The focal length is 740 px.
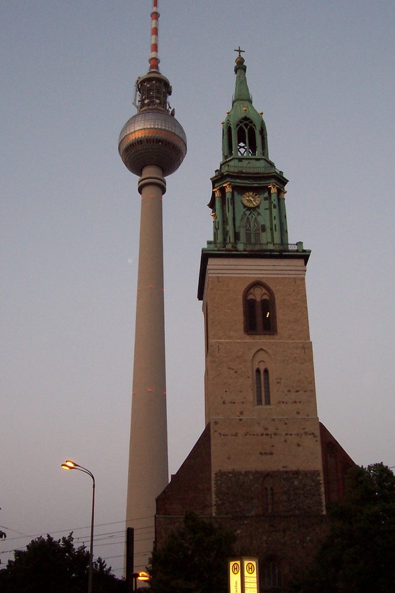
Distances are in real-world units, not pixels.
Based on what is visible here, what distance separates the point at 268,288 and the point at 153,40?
126ft

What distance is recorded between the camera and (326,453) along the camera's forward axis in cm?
4702

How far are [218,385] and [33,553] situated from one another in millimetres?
15193

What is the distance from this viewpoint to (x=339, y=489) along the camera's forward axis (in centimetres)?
4577

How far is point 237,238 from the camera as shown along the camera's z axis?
54.2 metres

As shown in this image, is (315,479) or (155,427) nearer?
(315,479)

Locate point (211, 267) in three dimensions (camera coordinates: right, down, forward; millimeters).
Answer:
(956, -2028, 51734)

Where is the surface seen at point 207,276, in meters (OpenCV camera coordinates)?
(0.69, -1.41, 52.88)

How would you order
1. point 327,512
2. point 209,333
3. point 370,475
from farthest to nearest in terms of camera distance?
point 209,333
point 327,512
point 370,475

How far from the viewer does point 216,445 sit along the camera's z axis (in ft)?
151

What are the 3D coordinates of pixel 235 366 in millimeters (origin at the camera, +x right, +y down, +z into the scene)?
(2528, 4596, 48667)

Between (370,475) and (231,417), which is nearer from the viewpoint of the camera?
(370,475)

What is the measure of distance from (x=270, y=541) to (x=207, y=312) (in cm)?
1726

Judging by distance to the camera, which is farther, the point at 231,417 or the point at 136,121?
the point at 136,121

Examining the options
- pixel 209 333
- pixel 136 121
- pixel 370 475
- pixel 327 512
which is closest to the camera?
pixel 370 475

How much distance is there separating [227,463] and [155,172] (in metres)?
33.8

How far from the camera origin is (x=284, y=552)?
43.1m

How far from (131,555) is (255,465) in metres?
20.2

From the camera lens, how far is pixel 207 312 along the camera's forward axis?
53744 millimetres

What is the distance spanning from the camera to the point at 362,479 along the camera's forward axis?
3632 cm

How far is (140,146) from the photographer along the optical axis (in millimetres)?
71273

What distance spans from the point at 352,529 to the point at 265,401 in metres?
14.1

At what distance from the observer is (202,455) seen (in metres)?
46.1
